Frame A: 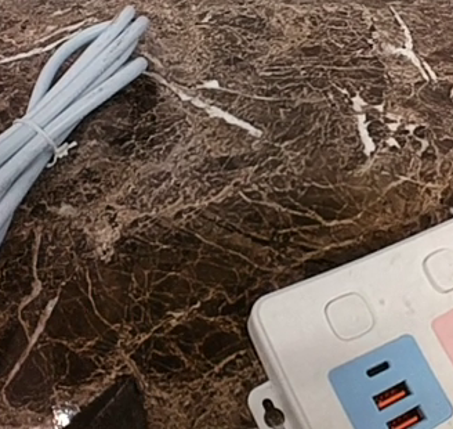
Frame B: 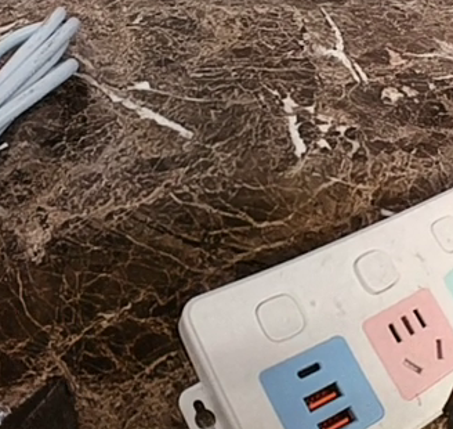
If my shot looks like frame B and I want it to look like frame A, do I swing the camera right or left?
Left.
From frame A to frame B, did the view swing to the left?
No.
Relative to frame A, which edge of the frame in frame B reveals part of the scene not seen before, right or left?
Right.
